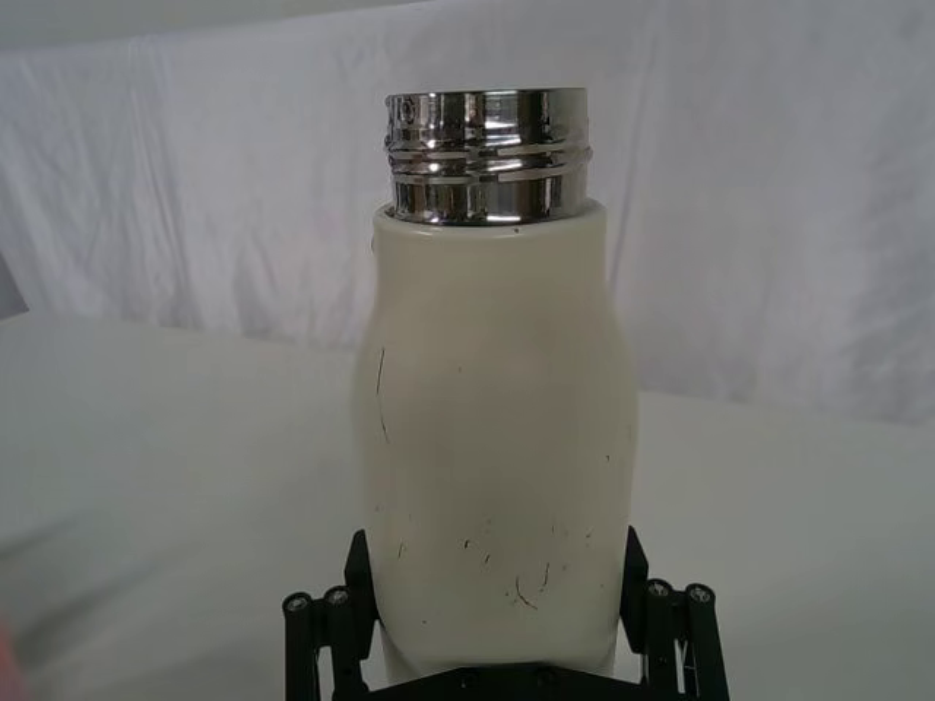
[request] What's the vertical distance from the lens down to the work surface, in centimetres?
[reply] 22.8 cm
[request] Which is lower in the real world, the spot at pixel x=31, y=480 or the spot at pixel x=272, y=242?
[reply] the spot at pixel x=31, y=480
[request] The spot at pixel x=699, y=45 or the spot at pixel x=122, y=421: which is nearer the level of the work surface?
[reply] the spot at pixel x=122, y=421
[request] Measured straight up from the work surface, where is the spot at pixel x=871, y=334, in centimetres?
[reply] 4.5 cm
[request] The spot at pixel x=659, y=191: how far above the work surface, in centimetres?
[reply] 15.2 cm
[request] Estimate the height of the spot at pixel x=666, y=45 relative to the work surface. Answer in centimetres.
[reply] 25.8 cm
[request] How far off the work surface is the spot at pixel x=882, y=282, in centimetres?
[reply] 8.6 cm
